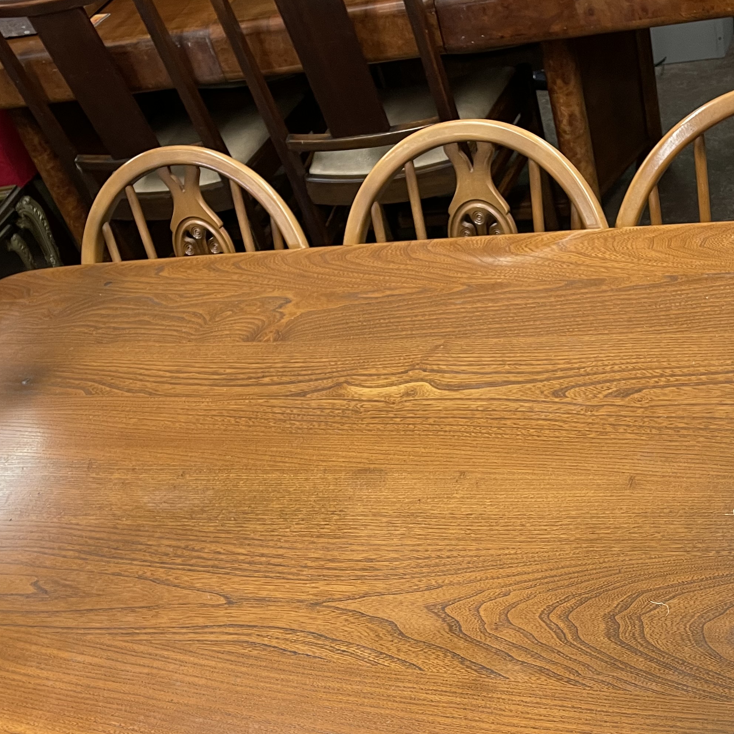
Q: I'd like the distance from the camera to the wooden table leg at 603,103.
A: The wooden table leg at 603,103 sits about 265.7 cm away.
